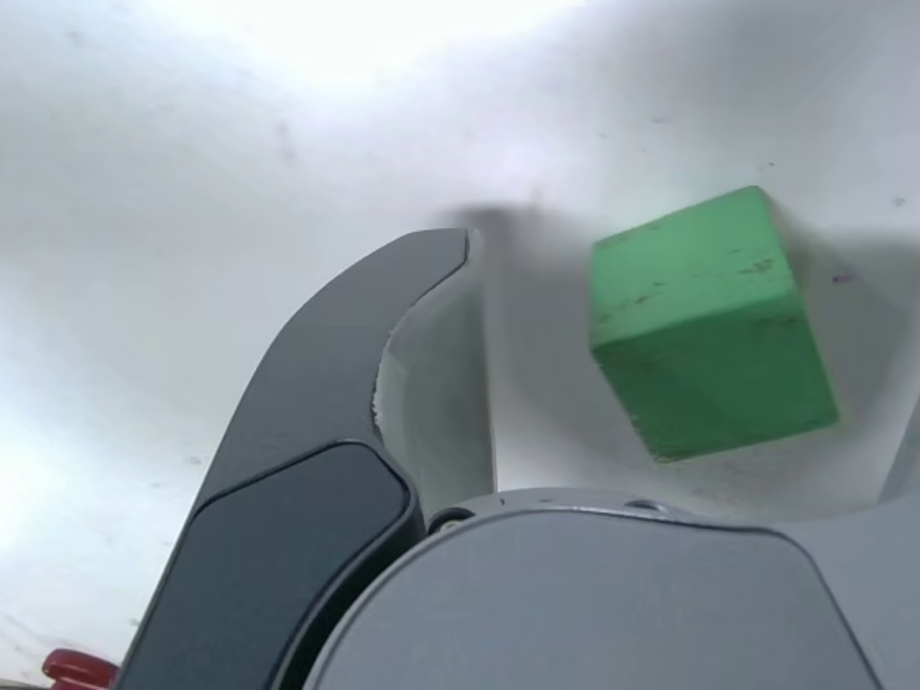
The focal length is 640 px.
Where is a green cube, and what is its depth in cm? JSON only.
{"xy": [700, 332], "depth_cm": 11.9}
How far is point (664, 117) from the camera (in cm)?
13.7
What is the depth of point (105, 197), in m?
0.174
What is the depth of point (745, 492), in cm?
20.5
